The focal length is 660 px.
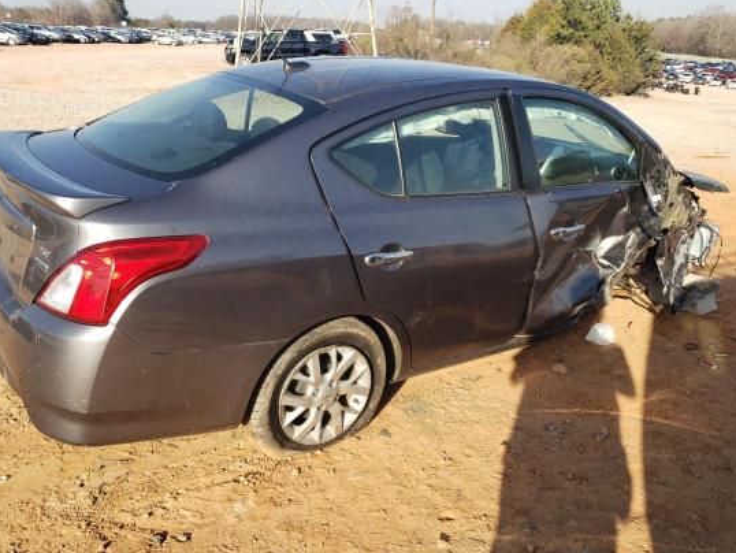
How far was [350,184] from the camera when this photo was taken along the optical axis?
2746 mm

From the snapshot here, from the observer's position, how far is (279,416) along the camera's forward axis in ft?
9.16

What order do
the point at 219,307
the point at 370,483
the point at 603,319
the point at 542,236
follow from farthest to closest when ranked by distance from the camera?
the point at 603,319, the point at 542,236, the point at 370,483, the point at 219,307

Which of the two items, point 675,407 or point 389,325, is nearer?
point 389,325

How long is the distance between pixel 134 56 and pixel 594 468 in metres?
43.7

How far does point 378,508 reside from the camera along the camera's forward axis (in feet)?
8.86

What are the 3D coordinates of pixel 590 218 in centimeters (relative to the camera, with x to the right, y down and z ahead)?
(124, -32, 366)

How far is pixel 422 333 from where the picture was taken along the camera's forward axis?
3073mm

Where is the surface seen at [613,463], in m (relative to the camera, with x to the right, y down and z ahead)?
(1.14, 0.87, 3.04)

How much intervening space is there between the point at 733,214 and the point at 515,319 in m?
5.45

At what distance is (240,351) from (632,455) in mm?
1931

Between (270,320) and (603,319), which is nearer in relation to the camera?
(270,320)

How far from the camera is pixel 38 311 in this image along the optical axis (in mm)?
2352

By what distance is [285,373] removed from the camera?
270cm

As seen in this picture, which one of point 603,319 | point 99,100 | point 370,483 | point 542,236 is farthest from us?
point 99,100

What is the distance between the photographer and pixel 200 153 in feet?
8.87

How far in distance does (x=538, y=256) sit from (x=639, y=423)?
100 centimetres

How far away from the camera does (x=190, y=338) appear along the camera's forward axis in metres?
2.39

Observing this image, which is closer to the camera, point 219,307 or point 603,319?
point 219,307

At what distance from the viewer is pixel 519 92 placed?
3374 mm

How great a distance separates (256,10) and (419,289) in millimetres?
21300

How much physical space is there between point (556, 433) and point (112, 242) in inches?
88.7

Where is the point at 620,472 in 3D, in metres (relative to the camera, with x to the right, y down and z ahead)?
(1.15, 0.89, 2.98)
